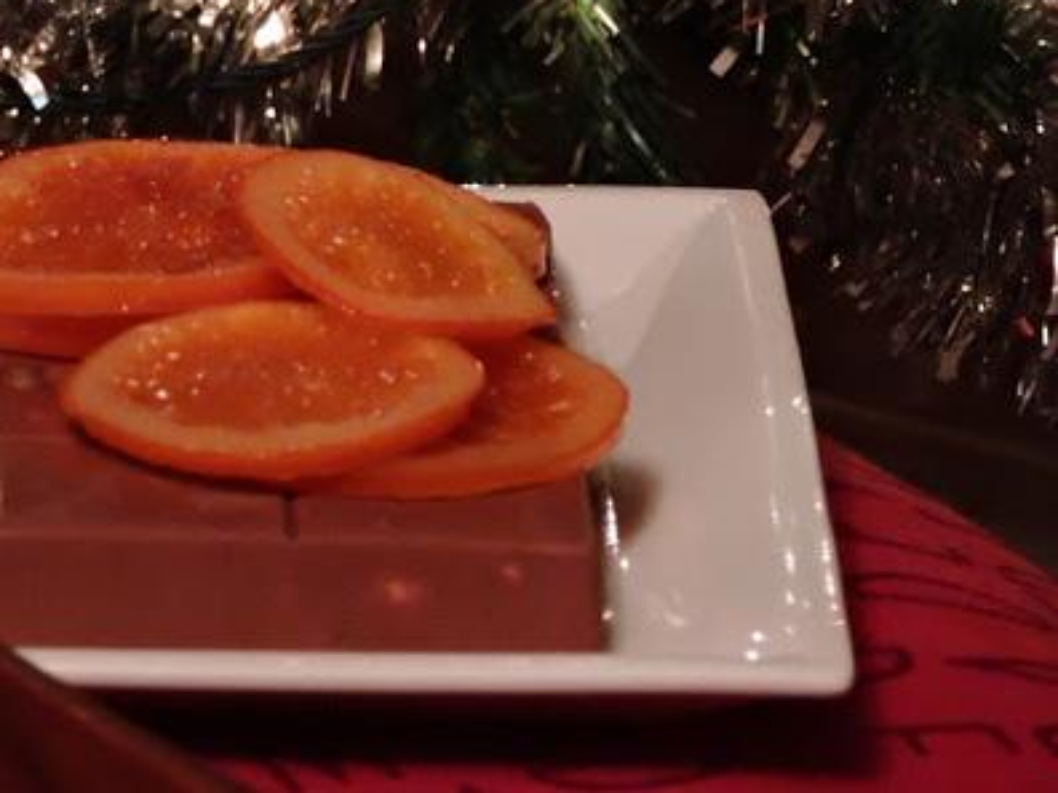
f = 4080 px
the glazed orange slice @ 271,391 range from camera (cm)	63
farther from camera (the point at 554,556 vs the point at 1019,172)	point at 1019,172
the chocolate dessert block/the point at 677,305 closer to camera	chocolate dessert block
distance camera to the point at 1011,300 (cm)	87
